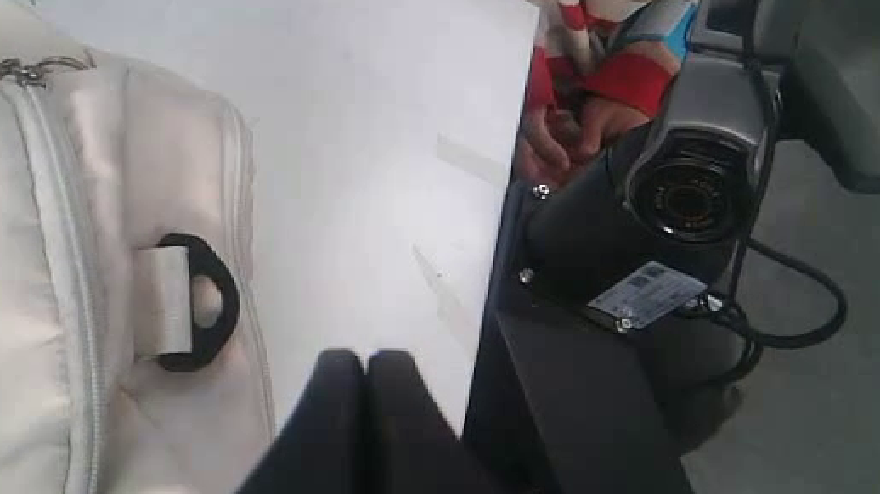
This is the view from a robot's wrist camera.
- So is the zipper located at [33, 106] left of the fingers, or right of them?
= left
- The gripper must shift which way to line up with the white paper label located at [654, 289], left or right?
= right
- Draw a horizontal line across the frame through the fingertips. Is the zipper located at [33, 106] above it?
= yes
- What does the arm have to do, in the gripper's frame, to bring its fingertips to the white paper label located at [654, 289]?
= right 6.7 inches, down 5.9 inches, forward 12.9 inches
